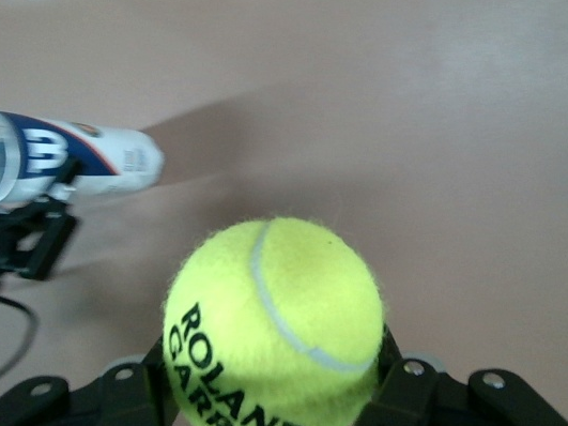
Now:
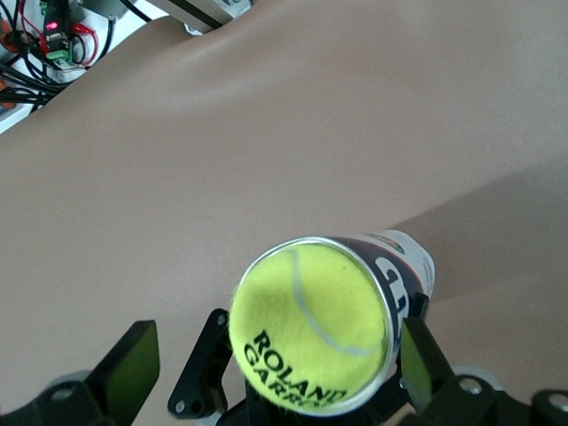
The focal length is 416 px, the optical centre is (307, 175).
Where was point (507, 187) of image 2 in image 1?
[216, 113]
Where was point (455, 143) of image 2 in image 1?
[188, 76]
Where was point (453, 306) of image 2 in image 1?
[172, 190]
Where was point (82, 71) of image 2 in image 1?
out of view
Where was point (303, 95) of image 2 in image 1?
[88, 16]
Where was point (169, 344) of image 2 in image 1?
out of view
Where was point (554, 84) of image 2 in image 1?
[256, 45]
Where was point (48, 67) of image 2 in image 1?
out of view
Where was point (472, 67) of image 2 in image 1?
[207, 21]
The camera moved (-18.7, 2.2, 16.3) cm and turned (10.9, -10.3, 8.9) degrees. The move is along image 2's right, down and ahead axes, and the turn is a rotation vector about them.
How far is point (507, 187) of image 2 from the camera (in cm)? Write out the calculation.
In image 1: (216, 113)
Lens distortion: small
Without the rotation = (216, 113) rotated by (-10.9, 10.3, -8.9) degrees = (290, 202)
Parallax in x = 290 - 507 = -217 px
Pixels from centre = 290 - 307 = -17 px
Depth = (focal length * move right - pixels from centre * move ahead) / parallax = (416 * (-18.7) - (-17) * 16.3) / (-217) = (-7779.2 - (-277.1)) / (-217) = -7502.1 / (-217) = 34.6 cm
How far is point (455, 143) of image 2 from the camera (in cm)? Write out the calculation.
In image 1: (188, 76)
Lens distortion: small
Without the rotation = (188, 76) rotated by (-10.9, 10.3, -8.9) degrees = (260, 172)
Parallax in x = 260 - 455 = -195 px
Pixels from centre = 260 - 307 = -47 px
Depth = (focal length * move right - pixels from centre * move ahead) / parallax = (416 * (-18.7) - (-47) * 16.3) / (-195) = (-7779.2 - (-766.1)) / (-195) = -7013.1 / (-195) = 36.0 cm
